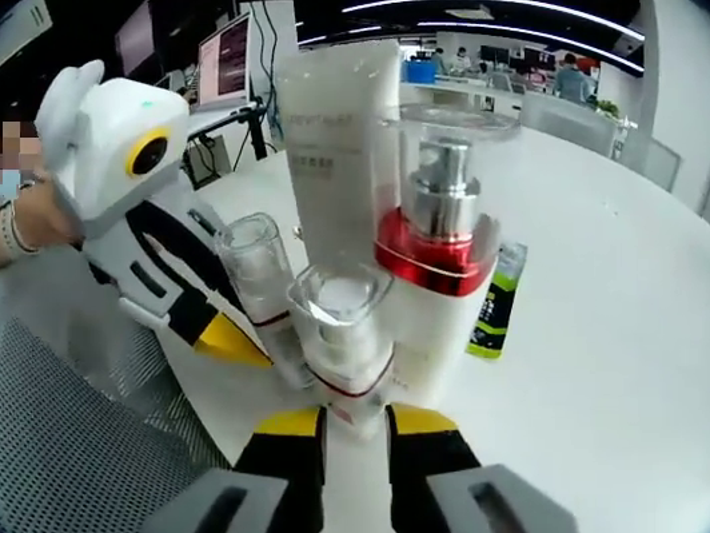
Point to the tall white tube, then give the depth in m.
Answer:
(332, 148), 0.094 m

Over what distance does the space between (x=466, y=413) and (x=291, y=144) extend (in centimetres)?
18.0

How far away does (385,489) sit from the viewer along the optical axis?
0.400ft

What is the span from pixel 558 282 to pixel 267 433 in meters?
0.28

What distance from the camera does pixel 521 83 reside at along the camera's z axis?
2.49 m

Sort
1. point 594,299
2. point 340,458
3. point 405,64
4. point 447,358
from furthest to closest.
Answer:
point 405,64, point 594,299, point 340,458, point 447,358

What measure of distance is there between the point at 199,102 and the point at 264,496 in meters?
0.95

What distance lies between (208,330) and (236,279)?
42 millimetres

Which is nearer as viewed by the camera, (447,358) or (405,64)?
(447,358)

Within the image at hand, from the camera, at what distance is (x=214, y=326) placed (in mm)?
136

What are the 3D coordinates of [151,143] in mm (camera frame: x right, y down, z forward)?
(-91, -56, 92)

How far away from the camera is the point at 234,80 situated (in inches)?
20.04

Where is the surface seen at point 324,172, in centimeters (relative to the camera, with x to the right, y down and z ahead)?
(-1.1, -3.5, 10.2)

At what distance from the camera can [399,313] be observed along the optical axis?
0.09 meters

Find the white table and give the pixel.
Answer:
[629, 295]

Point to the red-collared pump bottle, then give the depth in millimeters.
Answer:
[433, 295], 83 millimeters

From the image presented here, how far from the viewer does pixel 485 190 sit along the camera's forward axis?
1.268 feet

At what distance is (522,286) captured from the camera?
23.1 cm

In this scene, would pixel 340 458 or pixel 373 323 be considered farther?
pixel 340 458

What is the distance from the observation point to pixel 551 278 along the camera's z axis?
0.23 meters
